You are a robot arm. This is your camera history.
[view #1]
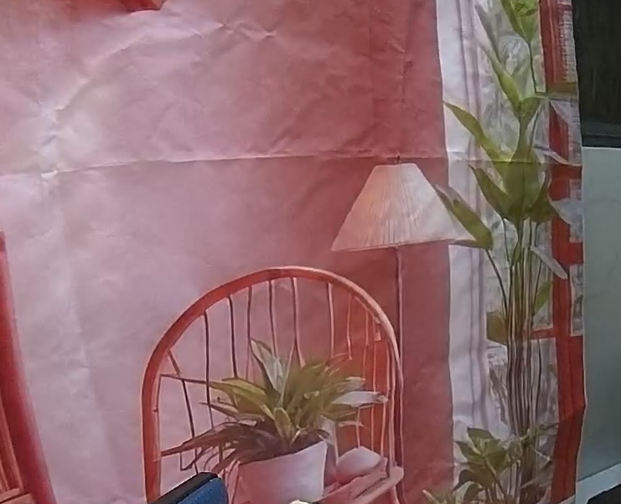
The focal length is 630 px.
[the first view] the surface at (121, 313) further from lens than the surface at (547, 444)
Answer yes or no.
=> no
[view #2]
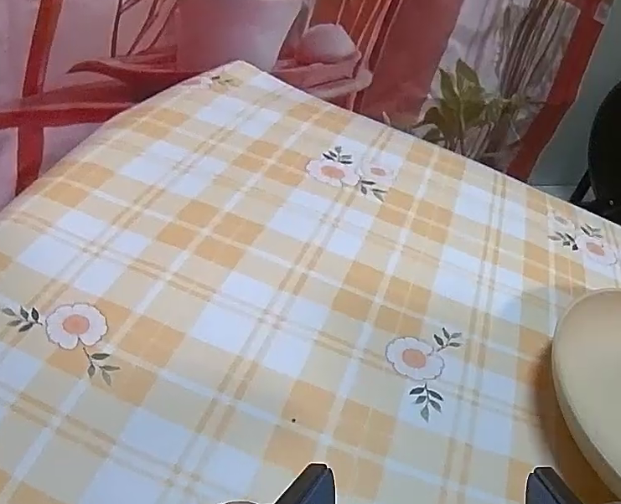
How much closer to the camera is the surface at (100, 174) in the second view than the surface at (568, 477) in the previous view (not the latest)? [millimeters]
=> 825 millimetres
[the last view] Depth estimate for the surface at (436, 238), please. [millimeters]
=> about 410 millimetres
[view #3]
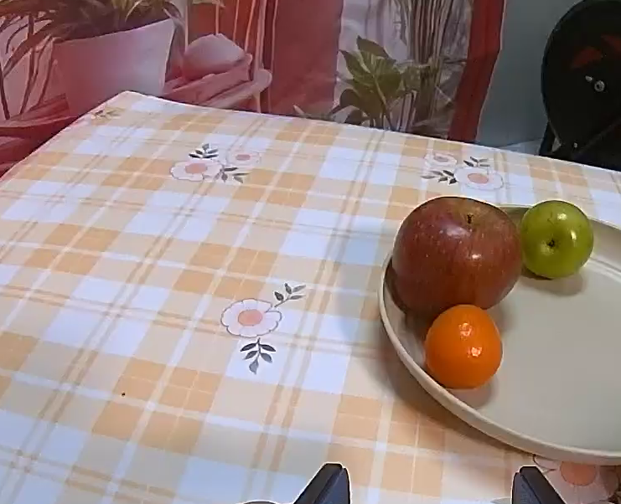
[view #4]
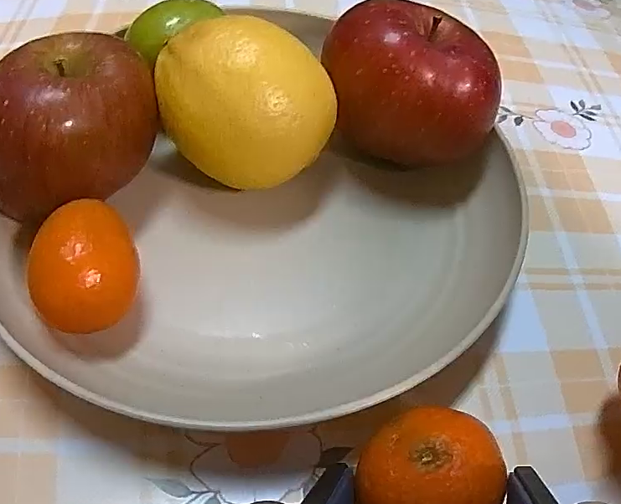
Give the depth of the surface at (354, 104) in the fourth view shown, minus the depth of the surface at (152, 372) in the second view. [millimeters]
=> -55 millimetres
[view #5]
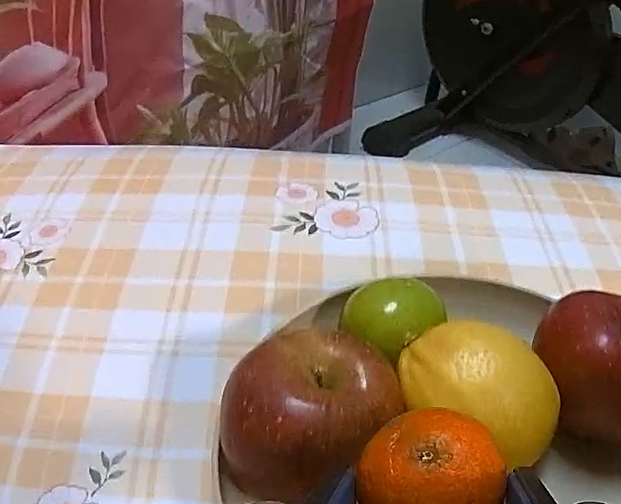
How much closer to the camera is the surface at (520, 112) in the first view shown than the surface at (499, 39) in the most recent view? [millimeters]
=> 209 millimetres
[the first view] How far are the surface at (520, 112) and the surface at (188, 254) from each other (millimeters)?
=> about 655 millimetres
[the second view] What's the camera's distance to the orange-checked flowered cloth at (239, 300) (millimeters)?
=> about 318 millimetres
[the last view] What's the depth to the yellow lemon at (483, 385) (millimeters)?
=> about 204 millimetres
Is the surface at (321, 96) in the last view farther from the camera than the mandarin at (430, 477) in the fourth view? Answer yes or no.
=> yes
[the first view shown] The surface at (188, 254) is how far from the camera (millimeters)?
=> about 739 millimetres
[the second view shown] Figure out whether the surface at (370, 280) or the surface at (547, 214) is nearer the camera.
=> the surface at (370, 280)
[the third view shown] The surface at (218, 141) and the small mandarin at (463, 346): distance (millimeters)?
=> about 312 millimetres
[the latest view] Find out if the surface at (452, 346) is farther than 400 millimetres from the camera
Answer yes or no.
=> no
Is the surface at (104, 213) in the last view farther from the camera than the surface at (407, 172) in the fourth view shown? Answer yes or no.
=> yes
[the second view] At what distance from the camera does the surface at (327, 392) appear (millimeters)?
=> about 282 millimetres
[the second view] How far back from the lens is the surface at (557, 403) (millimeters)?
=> about 277 millimetres
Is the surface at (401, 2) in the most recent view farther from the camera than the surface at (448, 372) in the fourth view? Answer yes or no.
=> yes
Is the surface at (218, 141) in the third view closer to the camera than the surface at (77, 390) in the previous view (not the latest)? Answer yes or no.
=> no
